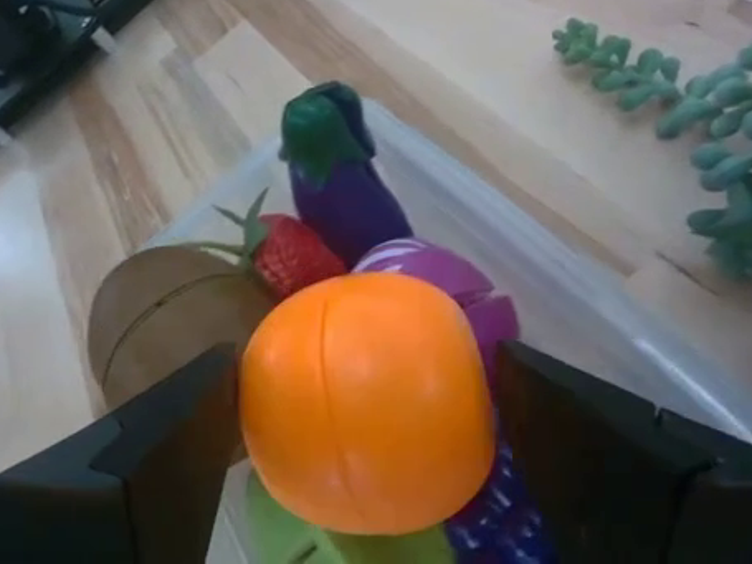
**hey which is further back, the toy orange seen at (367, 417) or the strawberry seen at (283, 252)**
strawberry

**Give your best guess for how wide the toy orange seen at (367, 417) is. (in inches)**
2

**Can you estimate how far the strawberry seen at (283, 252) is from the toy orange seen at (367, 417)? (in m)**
0.07

